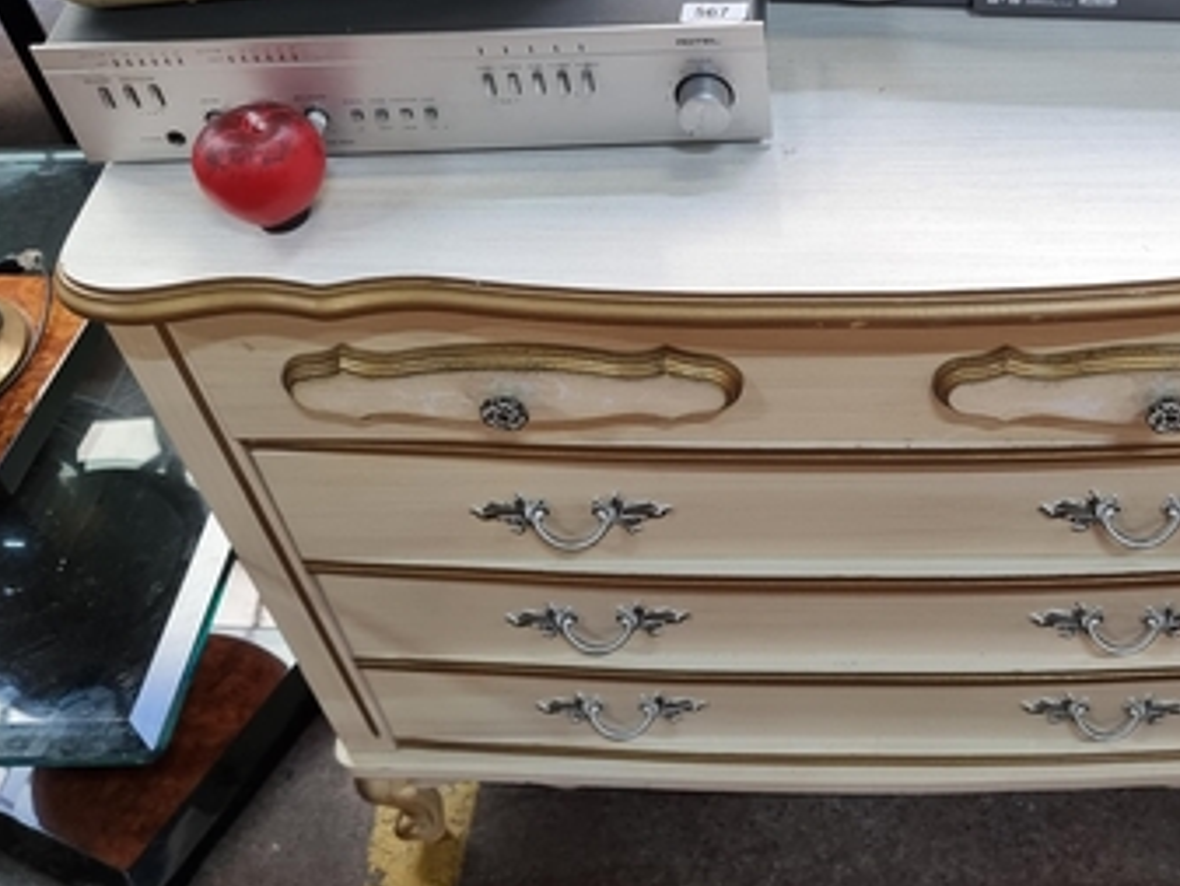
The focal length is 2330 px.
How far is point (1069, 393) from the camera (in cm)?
138.2
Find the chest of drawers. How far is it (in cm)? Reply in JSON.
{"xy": [901, 411], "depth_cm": 141.4}
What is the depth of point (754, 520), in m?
1.499
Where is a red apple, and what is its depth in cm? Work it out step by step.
Position in the image: (260, 162)
Endpoints: (197, 134), (316, 190)
Size in the image = √((316 - 197)² + (190 - 134)²) = 132 px
Physical size ≈ 7.4 cm
Distance from the camera = focal length × physical size / size in the image = 2330 × 7.4 / 132 = 130.6 cm
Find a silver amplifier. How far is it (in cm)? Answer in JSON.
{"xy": [470, 33], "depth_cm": 133.8}
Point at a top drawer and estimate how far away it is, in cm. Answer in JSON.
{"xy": [863, 386], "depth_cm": 139.6}
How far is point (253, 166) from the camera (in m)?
1.304
